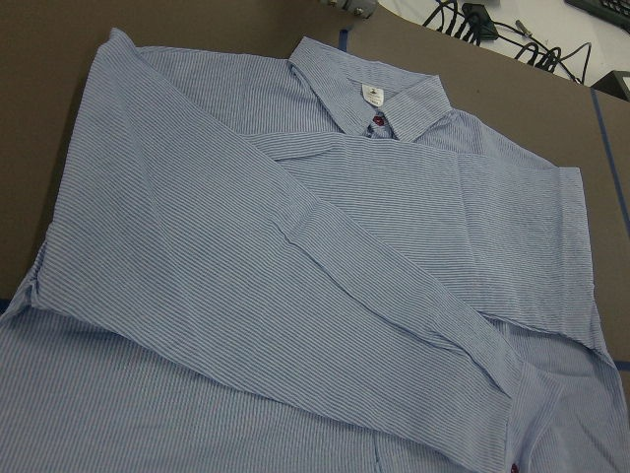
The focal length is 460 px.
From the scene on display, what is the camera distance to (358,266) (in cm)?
40.3

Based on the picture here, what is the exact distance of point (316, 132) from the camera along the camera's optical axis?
43.9 centimetres

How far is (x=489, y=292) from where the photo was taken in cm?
44.2

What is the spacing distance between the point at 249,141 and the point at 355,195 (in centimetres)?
11.0

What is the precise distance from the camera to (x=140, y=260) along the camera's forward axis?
1.110 ft

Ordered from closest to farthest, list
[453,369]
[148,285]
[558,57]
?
[148,285], [453,369], [558,57]

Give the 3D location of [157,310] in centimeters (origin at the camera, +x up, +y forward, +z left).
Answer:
(-5.1, 32.9, 11.4)

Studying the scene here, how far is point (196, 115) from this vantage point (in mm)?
402

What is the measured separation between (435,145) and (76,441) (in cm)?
42.3

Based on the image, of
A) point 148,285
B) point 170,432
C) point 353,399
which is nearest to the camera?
point 170,432

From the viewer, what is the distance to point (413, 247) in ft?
1.430

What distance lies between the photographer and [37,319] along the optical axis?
301mm

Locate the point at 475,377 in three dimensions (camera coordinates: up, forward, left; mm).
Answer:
(-122, 403, -141)

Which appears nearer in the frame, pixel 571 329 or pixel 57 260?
pixel 57 260

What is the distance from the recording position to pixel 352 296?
1.290 feet

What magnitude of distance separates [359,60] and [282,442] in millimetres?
393

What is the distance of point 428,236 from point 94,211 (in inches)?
11.59

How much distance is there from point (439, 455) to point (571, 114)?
19.53 inches

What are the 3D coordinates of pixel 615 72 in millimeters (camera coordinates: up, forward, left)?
(282, 769, -507)

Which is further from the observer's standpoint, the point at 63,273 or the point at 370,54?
the point at 370,54

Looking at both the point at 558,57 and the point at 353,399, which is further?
the point at 558,57

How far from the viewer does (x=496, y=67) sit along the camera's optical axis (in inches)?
23.62

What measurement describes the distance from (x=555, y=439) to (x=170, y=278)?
36.2 cm
